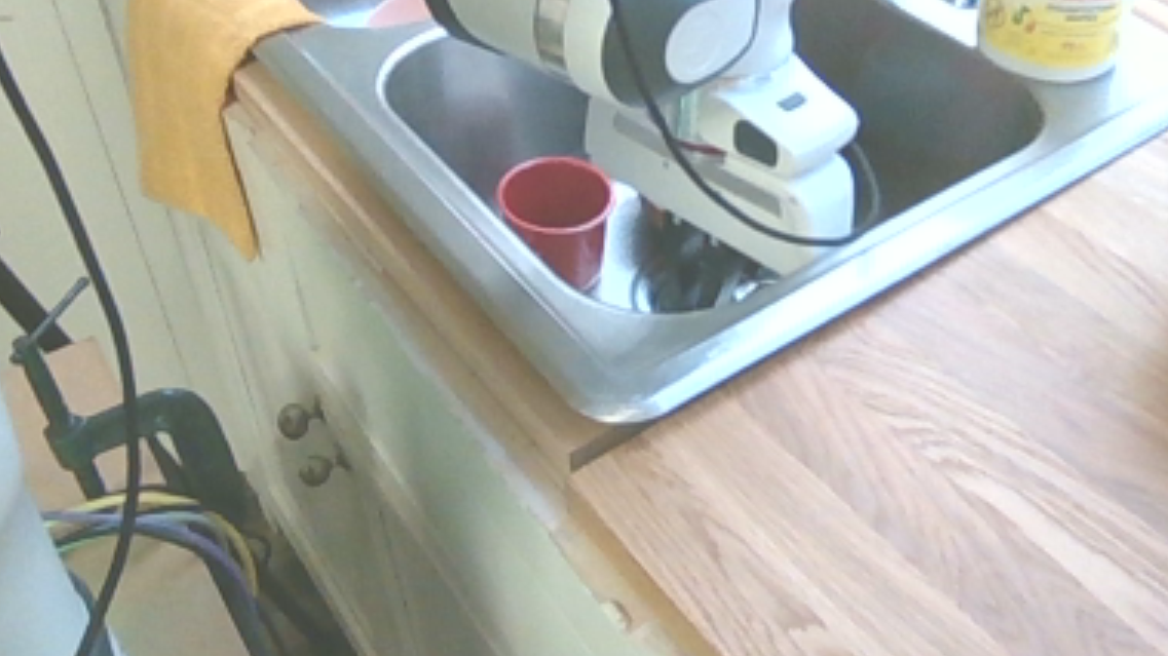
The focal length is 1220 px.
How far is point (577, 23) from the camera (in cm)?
59.1
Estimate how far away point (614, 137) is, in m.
0.797
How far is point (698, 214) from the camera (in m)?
0.765
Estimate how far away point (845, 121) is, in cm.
69.9
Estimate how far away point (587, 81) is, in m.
0.610
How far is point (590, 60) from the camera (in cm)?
59.4
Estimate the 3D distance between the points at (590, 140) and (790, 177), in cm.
18.6
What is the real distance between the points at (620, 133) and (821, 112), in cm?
15.2
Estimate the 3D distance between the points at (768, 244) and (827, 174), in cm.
6.1
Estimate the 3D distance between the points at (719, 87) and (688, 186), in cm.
9.5
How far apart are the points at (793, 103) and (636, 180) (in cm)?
14.6
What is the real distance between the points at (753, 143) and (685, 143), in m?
0.058
